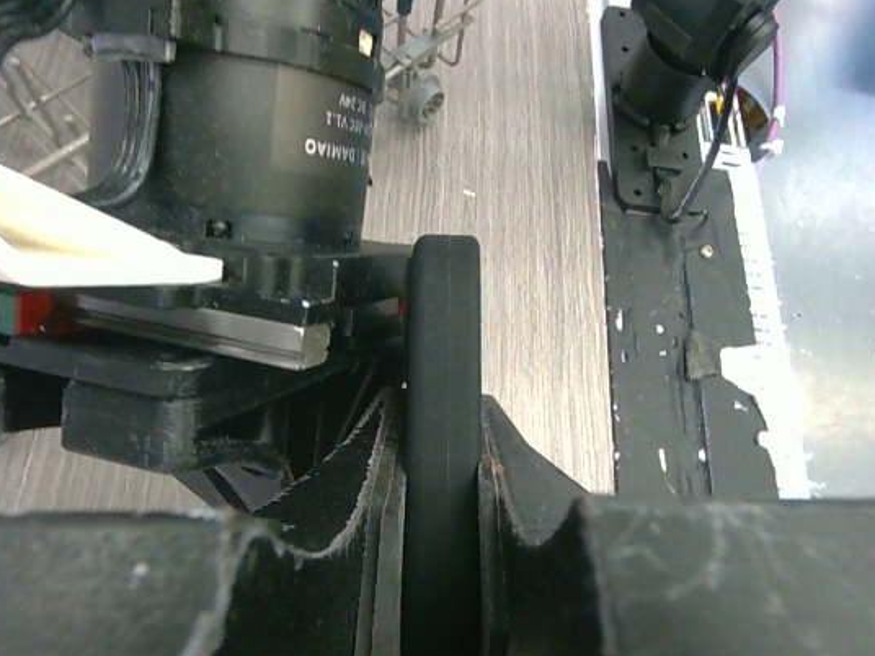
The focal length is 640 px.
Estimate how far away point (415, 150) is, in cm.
46.0
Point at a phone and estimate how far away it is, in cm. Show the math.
Location: (443, 421)
Endpoints: (404, 453), (480, 453)
Apparent size = 480 - 404 = 76 px
True size ≈ 1.2 cm
Distance = focal length * true size / apparent size = 640 * 1.2 / 76 = 10.1 cm
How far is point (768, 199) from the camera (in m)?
0.49
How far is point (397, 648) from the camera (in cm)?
9.1
